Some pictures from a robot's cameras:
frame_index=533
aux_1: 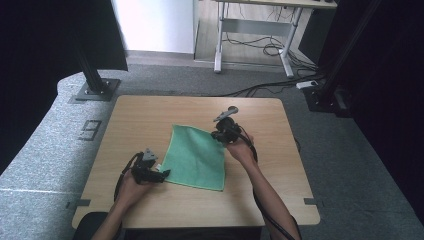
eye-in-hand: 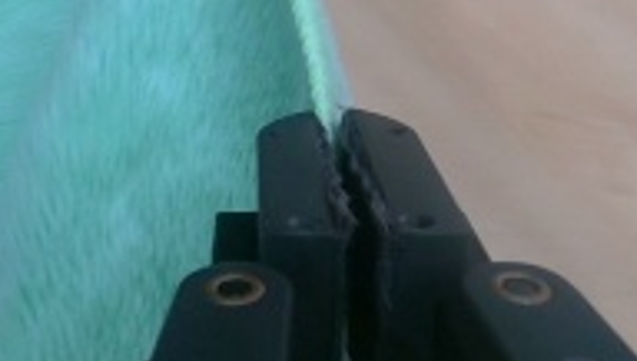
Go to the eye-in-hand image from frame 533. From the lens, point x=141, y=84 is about 0.202 metres away.
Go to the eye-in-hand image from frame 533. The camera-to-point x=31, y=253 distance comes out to 0.183 metres.
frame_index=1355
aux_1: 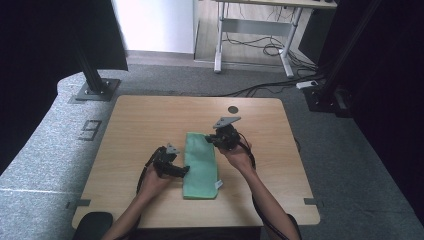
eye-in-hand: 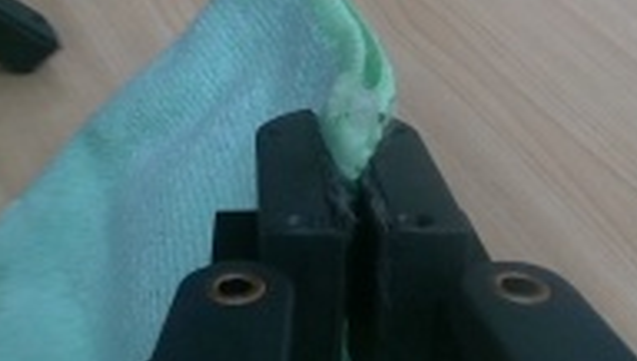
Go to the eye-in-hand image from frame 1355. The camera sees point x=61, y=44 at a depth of 0.252 metres.
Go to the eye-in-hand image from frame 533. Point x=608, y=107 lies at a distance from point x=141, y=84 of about 0.137 metres.
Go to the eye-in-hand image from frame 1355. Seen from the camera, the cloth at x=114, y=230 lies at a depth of 0.208 metres.
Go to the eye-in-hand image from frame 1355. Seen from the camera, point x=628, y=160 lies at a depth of 0.244 metres.
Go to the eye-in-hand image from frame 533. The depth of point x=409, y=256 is 0.079 metres.
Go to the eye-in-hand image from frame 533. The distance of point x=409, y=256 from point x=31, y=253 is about 0.135 metres.
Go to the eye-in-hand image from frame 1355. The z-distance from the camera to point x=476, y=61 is 0.261 metres.
